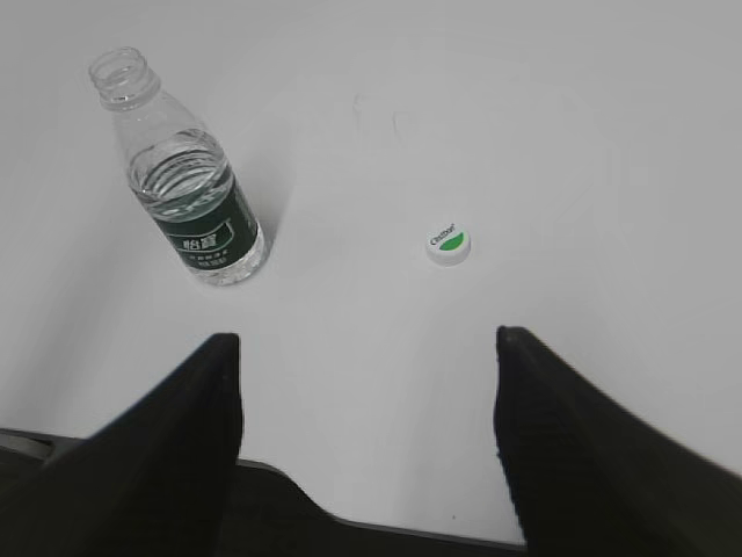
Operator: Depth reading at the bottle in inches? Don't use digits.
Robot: Thirteen inches
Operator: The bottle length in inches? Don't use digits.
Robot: Six inches
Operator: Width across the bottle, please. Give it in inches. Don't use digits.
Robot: Two inches
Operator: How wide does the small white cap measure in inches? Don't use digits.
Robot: One inch
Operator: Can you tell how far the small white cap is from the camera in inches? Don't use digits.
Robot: Fifteen inches
